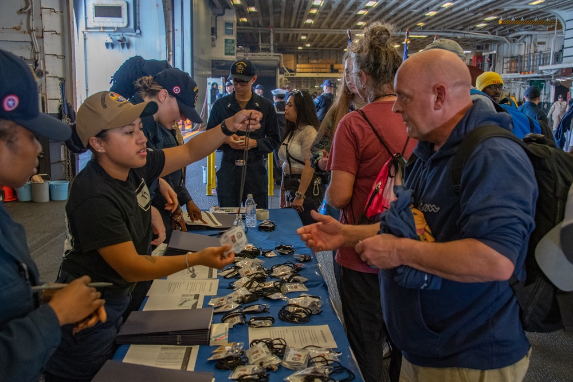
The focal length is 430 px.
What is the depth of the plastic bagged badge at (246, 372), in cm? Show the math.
Endpoints: (228, 378), (264, 369)
Actual size ≈ 11.4 cm
Size in pixels = √((264 − 228)² + (378 − 369)²) = 37 px
Distance = focal length × actual size ÷ size in pixels = 430 × 11.4 ÷ 37 = 132.5 cm
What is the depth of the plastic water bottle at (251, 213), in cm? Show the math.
Endpoints: (249, 194), (251, 227)
Actual size ≈ 24.7 cm
Size in pixels = √((251 − 249)² + (227 − 194)²) = 33 px
Distance = focal length × actual size ÷ size in pixels = 430 × 24.7 ÷ 33 = 321.8 cm
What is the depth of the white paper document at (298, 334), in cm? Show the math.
Endpoints: (248, 337), (333, 337)
Actual size ≈ 31.1 cm
Size in pixels = 333 − 248 = 85 px
Distance = focal length × actual size ÷ size in pixels = 430 × 31.1 ÷ 85 = 157.3 cm
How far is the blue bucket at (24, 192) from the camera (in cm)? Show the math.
Endpoints: (27, 181), (27, 201)
Actual size ≈ 31.1 cm
Size in pixels = 201 − 181 = 20 px
Distance = focal length × actual size ÷ size in pixels = 430 × 31.1 ÷ 20 = 668.6 cm
